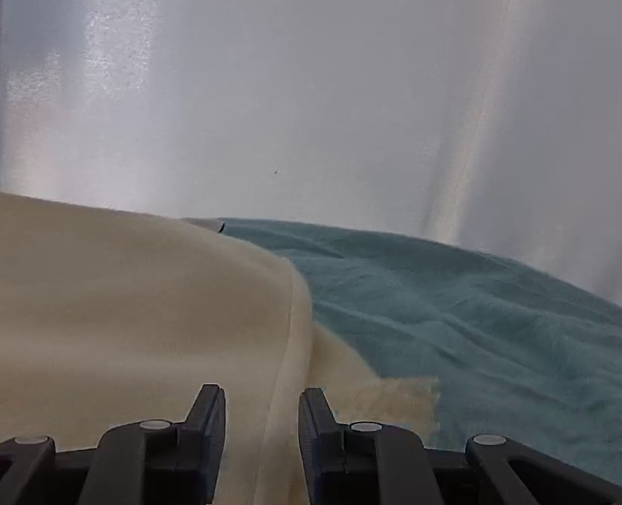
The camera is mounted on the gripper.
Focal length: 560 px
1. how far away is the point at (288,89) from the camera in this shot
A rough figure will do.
14 in
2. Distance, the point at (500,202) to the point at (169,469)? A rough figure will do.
14 in
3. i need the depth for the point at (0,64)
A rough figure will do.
13 in
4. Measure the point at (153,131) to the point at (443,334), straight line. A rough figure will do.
9 in
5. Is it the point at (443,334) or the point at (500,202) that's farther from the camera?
The point at (500,202)
